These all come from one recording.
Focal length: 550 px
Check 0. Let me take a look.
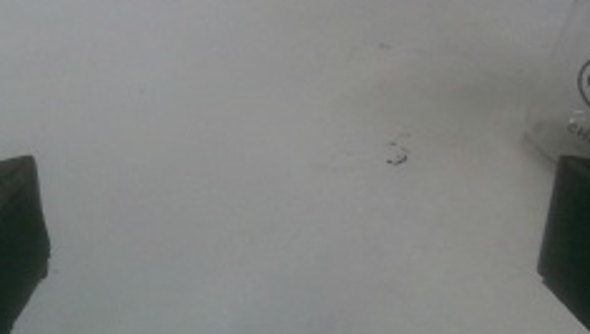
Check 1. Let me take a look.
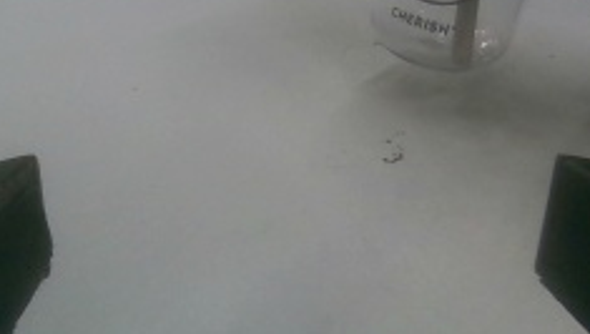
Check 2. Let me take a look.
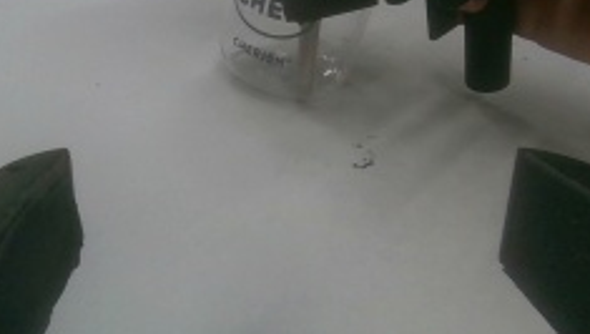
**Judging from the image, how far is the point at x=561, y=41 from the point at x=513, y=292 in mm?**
Approx. 137 millimeters.

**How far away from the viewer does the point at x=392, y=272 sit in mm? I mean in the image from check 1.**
Approx. 202 millimeters.

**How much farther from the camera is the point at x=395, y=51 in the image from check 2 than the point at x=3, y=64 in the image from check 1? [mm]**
91 millimeters.

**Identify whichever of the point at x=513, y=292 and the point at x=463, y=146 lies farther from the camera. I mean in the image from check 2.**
The point at x=463, y=146.

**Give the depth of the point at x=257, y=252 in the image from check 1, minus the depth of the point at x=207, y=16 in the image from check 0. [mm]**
-164 millimeters.

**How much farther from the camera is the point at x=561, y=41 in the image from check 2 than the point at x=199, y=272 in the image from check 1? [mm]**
95 millimeters.

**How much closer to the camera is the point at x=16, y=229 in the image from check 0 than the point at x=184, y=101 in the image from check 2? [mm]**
184 millimeters.

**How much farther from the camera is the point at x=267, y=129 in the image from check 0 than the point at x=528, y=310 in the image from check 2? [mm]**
57 millimeters.

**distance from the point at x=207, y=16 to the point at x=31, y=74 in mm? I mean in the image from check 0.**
Approx. 132 millimeters.

